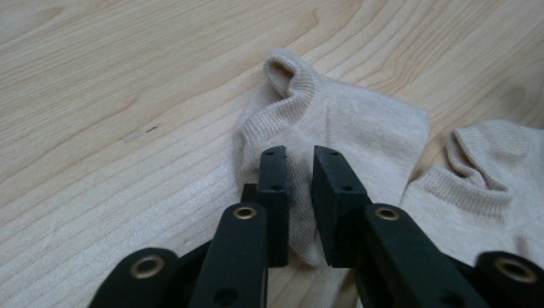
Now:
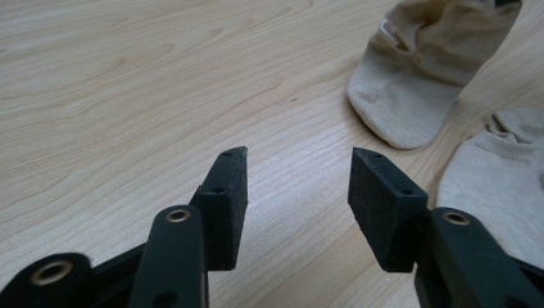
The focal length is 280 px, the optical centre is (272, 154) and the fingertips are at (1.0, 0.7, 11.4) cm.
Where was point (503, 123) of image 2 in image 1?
[467, 151]
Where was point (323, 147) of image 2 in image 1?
[187, 216]
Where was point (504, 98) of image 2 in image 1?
[469, 99]
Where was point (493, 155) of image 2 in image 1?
[450, 208]
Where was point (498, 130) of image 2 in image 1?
[460, 160]
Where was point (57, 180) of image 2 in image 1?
out of view
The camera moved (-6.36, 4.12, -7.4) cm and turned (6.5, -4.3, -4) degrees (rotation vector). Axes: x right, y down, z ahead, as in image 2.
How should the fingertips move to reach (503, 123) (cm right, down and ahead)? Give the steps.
In image 1: (467, 151)
Lens distortion: small
Without the rotation = (467, 151) rotated by (-6.5, 4.3, 4) degrees = (500, 199)
Shift in y = 199 − 123 = 76 px
Pixels from centre = 199 − 154 = 45 px
Depth = (focal length × move down − pixels from centre × move ahead) / shift = (280 × 4.12 − 45 × (-7.4)) / 76 = (1153.6 − (-333)) / 76 = 1486.6 / 76 = 19.6 cm
Right of the camera ≈ 16.4 cm
Down from the camera ≈ -2.2 cm
Offset = (right, down, depth) − fingertips = (16.4, -2.2, 19.6) − (1.0, 0.7, 11.4) = (15.4, -2.9, 8.2) cm
If I closed now, would that point be between the fingertips? no
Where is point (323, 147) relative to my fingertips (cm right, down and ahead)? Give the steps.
In image 1: (187, 216)
Lens distortion: small
Without the rotation = (187, 216) rotated by (-6.5, 4.3, 4) degrees = (202, 243)
Shift in x = 202 − 323 = -121 px
Pixels from centre = 202 − 272 = -70 px
Depth = (focal length × move right − pixels from centre × move ahead) / shift = (280 × (-6.36) − (-70) × (-7.4)) / (-121) = (-1780.8 − 518) / (-121) = -2298.8 / (-121) = 19.0 cm
Right of the camera = (x − centre x) × depth / focal length = (323 − 272) × 19.0 / 280 = 3.5 cm
Down from the camera = (y − centre y) × depth / focal length = (147 − 154) × 19.0 / 280 = -0.5 cm
Offset = (right, down, depth) − fingertips = (3.5, -0.5, 19.0) − (1.0, 0.7, 11.4) = (2.5, -1.2, 7.6) cm
If I closed now, would that point be between the fingertips? no
